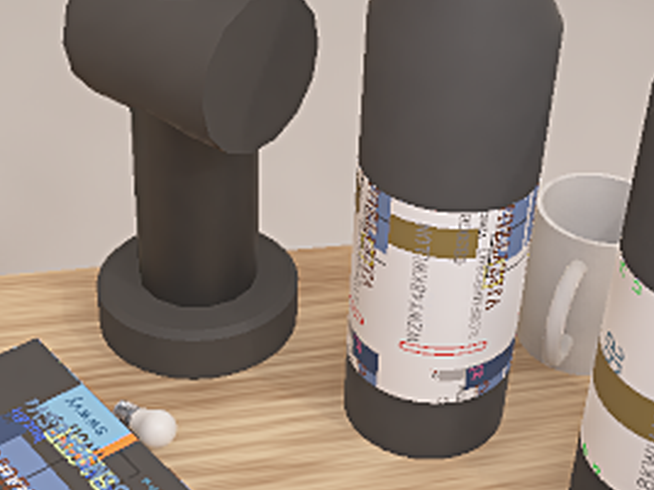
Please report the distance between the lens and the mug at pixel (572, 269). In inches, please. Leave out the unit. 25.2
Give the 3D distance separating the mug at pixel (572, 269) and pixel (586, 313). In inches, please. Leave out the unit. 1.5
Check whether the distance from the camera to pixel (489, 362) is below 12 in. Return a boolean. False
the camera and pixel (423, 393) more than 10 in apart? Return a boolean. True
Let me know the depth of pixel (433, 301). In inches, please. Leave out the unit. 22.6
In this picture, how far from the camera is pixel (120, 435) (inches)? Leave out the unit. 23.1
